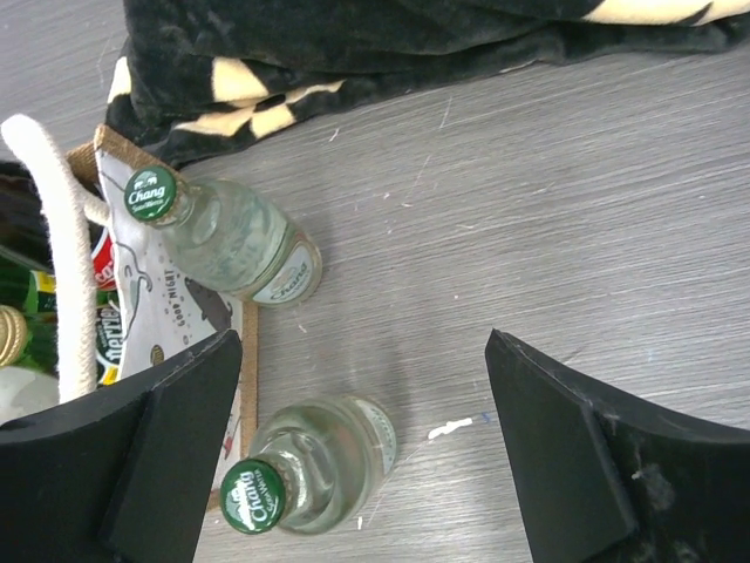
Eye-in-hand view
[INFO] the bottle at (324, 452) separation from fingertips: 0.079 m
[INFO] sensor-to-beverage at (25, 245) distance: 0.216 m
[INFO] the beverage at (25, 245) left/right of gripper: Left
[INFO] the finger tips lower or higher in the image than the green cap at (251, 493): Higher
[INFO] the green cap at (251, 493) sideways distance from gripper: 0.041 m left
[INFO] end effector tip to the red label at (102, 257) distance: 0.170 m
